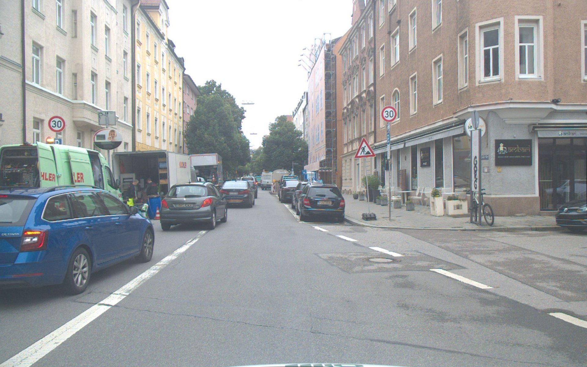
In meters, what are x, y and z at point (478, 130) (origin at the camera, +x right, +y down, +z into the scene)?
(5.80, -1.54, 15.88)

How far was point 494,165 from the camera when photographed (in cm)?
1800

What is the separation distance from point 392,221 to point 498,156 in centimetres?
449

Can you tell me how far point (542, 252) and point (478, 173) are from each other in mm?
5947

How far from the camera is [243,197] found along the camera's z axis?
86.4 feet

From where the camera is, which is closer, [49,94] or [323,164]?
[49,94]

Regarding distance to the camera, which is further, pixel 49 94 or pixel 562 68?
pixel 49 94

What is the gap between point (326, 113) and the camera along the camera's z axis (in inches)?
2209

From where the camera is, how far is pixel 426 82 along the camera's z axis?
81.5 feet

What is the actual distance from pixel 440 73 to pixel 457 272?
1728 centimetres

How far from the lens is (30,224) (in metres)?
6.01

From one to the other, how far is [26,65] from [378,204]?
19182mm

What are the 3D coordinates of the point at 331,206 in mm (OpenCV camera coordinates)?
(1253, 952, 18861)

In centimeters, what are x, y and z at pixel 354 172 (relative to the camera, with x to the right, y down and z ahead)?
(509, -72, 4449)

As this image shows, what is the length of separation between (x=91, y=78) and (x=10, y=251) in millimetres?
27136

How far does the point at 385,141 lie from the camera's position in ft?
108

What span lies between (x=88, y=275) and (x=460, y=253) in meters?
7.20

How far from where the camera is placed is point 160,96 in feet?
175

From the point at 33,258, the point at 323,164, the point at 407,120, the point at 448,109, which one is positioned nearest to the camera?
the point at 33,258

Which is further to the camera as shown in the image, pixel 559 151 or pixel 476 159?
pixel 559 151

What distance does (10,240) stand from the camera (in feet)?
18.9

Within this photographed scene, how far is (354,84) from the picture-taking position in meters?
44.4

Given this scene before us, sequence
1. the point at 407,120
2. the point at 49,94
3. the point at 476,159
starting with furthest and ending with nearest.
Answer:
1. the point at 407,120
2. the point at 49,94
3. the point at 476,159
